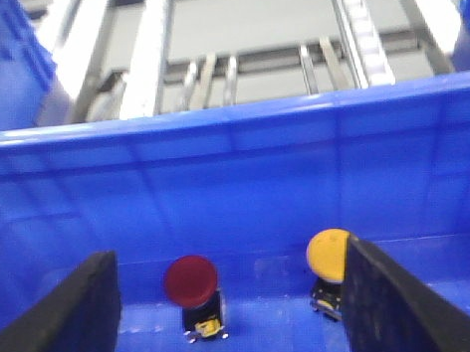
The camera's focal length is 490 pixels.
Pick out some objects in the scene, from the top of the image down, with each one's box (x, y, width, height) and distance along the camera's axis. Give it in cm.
yellow push button: [307, 229, 43, 54], 33.3 cm
red push button: [163, 256, 55, 52], 33.8 cm

